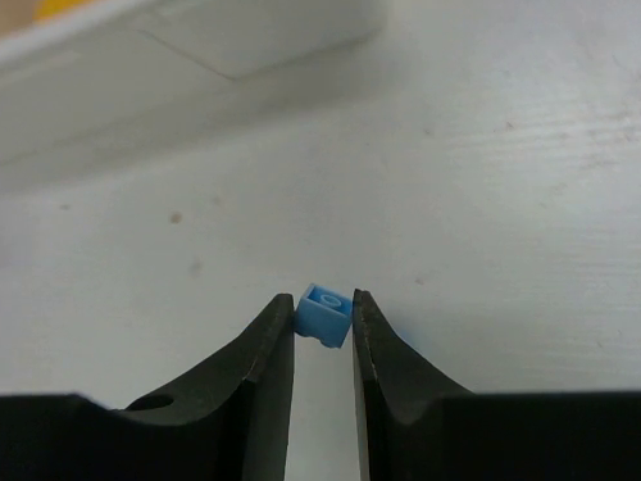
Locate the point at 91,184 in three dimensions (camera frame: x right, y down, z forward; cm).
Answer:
(-12.0, -3.0, 27.1)

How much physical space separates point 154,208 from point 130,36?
0.10 m

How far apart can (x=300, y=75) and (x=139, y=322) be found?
0.15 m

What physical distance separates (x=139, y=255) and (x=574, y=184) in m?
0.20

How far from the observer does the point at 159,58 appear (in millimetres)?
195

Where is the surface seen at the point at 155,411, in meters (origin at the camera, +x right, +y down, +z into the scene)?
(-0.022, 0.023, 0.068)

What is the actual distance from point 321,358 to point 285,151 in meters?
0.10

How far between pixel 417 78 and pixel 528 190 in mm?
66

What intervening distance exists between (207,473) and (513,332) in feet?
0.55

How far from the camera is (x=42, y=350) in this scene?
0.28 m

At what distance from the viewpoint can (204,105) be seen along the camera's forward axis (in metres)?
0.25

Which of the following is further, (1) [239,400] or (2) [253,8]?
(2) [253,8]

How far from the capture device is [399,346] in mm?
99

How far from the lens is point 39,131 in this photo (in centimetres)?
25.1

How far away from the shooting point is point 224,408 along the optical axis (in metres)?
0.07

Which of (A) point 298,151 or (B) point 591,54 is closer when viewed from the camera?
(B) point 591,54

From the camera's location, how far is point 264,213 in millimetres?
237

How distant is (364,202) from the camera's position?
0.22 meters

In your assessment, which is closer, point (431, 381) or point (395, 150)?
point (431, 381)

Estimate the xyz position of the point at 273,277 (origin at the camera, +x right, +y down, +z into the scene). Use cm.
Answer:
(-2.1, 1.7, 23.6)

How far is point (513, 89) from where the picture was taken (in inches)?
7.90

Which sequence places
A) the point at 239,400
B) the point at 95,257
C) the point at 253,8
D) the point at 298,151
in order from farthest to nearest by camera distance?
1. the point at 95,257
2. the point at 298,151
3. the point at 253,8
4. the point at 239,400

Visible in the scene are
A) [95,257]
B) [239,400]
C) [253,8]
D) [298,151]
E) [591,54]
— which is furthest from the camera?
[95,257]
